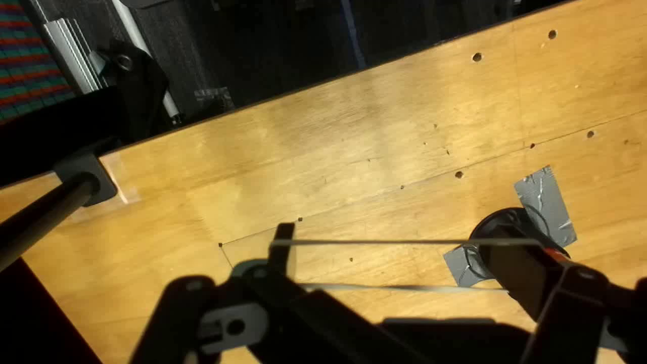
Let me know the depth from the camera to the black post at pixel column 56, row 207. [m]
0.33
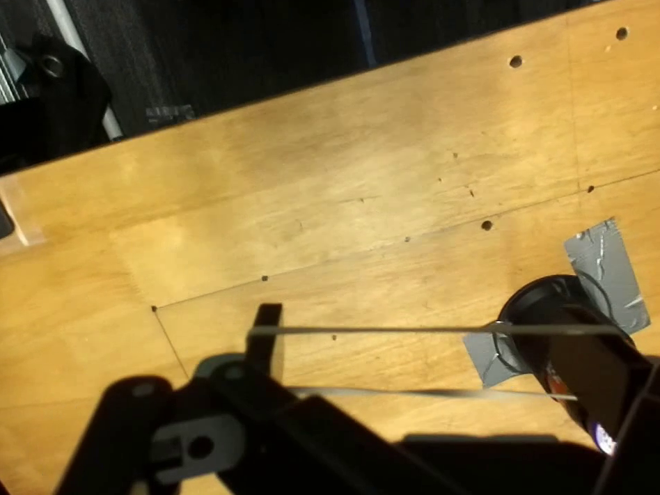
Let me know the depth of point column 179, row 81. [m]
1.15
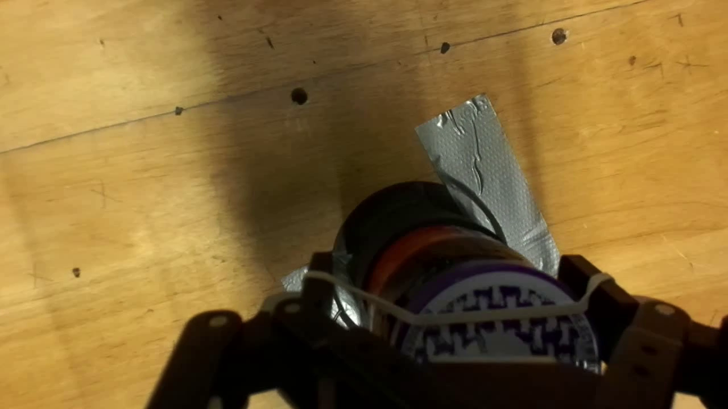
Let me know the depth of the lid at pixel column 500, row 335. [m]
0.13
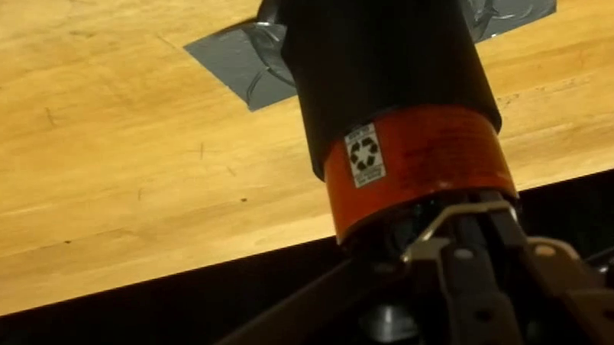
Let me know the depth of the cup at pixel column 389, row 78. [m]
0.19
